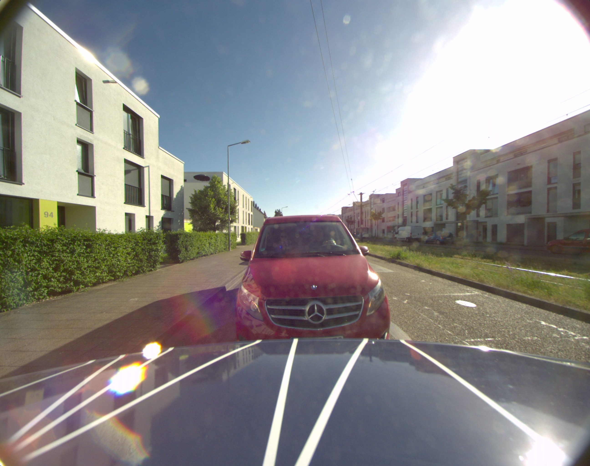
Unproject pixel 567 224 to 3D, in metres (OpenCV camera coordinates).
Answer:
(25.64, -1.08, 19.59)

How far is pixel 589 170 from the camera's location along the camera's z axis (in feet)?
58.3

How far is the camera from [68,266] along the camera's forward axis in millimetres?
4776

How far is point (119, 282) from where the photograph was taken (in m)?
6.52

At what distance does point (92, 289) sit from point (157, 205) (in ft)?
29.6

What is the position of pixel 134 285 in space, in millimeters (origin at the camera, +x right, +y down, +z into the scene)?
(-4815, 1495, 6174)

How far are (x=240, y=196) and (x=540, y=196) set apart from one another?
120 feet

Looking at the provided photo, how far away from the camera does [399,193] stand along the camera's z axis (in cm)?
5196

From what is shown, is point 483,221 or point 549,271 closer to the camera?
point 549,271

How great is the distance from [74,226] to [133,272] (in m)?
5.33

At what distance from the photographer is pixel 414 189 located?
148 feet

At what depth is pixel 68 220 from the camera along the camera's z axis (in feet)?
30.0

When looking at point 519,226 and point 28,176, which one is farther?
point 519,226

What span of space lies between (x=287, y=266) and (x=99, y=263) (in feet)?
19.0

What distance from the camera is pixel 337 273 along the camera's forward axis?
2.67 metres

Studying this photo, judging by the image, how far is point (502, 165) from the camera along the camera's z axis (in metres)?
25.1

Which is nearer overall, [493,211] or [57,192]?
[57,192]

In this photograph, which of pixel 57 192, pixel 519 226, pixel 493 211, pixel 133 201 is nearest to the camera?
pixel 57 192

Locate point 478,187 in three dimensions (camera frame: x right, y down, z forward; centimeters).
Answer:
(2498, -655, 2845)

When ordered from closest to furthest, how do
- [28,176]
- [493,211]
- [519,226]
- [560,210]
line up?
[28,176], [560,210], [519,226], [493,211]

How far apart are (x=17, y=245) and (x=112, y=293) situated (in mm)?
2071

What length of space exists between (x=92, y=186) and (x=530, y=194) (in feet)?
125

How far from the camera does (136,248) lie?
6811 mm
